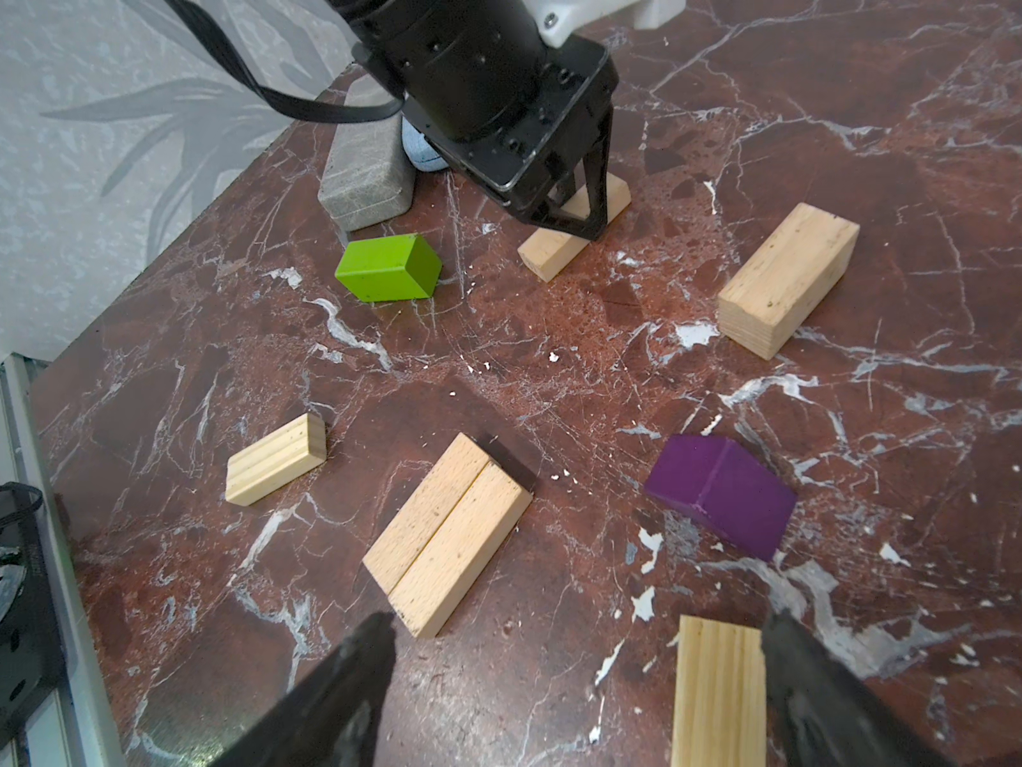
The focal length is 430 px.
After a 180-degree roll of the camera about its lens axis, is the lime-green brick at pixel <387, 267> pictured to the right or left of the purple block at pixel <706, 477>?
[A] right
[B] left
A

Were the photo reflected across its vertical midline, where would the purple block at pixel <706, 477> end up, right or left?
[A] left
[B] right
A

